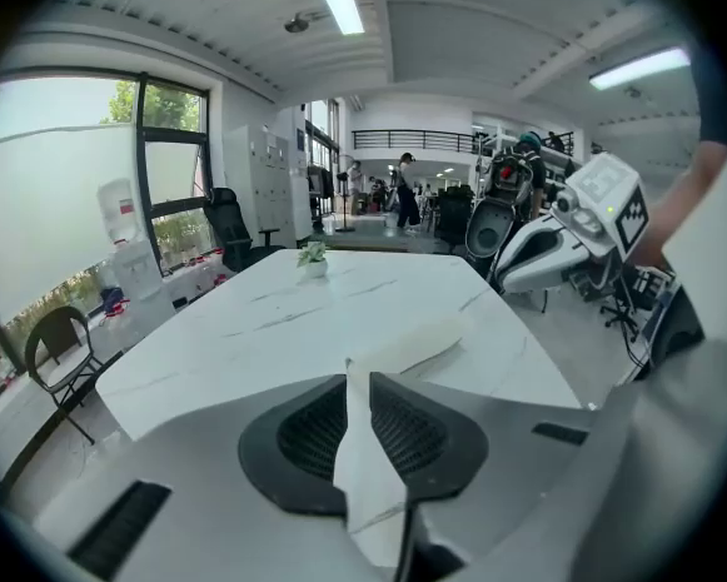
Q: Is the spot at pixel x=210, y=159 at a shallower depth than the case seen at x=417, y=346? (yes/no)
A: no
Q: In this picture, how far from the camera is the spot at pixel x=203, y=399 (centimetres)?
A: 16.7
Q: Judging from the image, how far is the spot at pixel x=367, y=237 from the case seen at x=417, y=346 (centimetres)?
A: 317.6
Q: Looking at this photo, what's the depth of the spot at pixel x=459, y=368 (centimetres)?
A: 22.5
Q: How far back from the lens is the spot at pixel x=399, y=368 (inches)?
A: 8.6
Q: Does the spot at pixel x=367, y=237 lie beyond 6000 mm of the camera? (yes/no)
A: no
